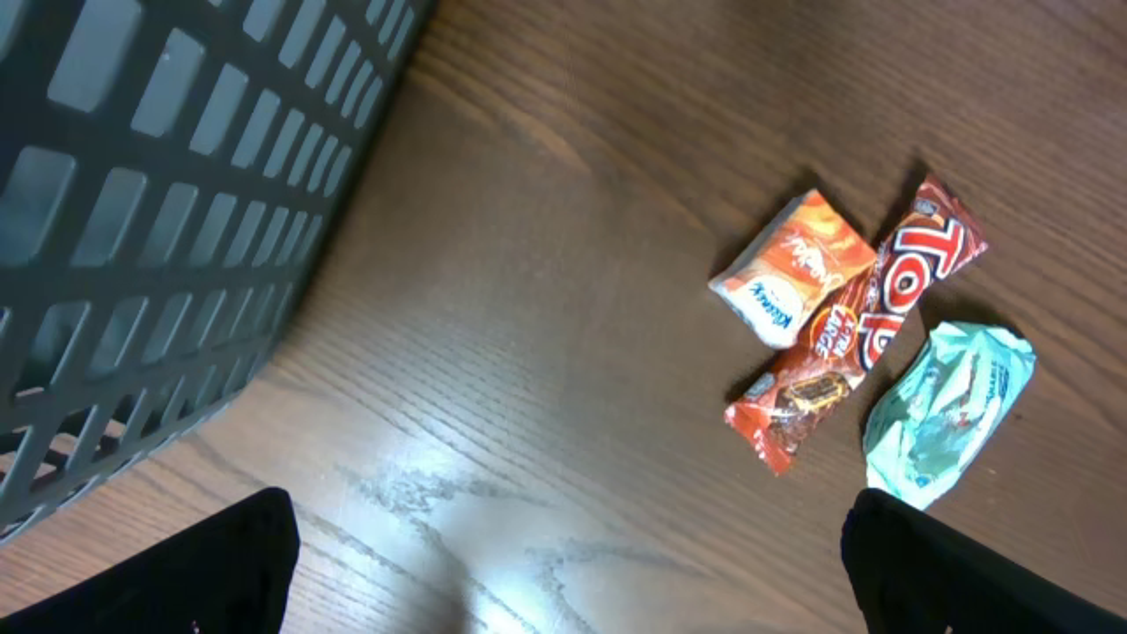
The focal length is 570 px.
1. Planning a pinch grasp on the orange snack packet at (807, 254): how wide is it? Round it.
0.05 metres
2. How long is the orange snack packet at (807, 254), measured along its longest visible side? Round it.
0.07 metres
